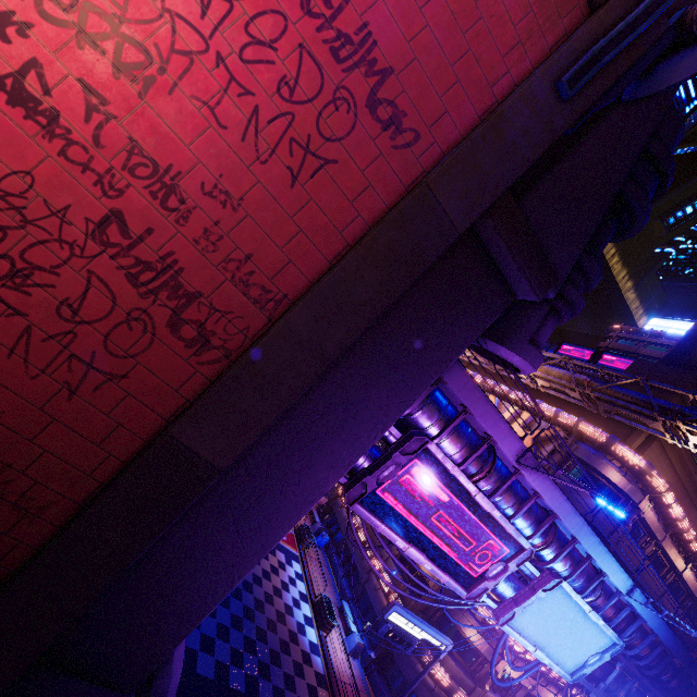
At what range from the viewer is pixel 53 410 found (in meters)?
5.52

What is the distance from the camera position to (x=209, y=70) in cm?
519

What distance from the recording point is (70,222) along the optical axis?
5074 millimetres

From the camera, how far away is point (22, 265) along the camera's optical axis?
16.4 ft

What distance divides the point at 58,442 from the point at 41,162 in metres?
4.20

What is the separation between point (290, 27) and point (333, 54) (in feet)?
2.42

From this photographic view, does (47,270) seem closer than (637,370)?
Yes

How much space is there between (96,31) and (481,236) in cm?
756

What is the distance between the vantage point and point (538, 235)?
8969 millimetres

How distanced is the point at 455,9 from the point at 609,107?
206 inches

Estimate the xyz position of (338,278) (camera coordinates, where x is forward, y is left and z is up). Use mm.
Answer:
(6141, 182, 1238)

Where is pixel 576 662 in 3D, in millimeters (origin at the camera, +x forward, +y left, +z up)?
(15672, -10260, -14129)

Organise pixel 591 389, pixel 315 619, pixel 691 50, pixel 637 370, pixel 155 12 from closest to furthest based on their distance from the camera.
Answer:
pixel 155 12 < pixel 691 50 < pixel 591 389 < pixel 315 619 < pixel 637 370

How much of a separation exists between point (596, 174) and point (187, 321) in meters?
10.6

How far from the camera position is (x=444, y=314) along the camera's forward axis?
8.32m

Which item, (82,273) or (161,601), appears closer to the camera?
(82,273)

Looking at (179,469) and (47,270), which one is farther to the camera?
(179,469)

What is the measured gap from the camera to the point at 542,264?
28.0 feet

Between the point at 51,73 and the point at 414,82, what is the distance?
5.42m

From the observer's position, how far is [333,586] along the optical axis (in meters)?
29.5

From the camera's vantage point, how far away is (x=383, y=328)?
792 cm

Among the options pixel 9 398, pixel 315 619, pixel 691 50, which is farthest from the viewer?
pixel 315 619

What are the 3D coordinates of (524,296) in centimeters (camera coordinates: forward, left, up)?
(880, -444, 131)
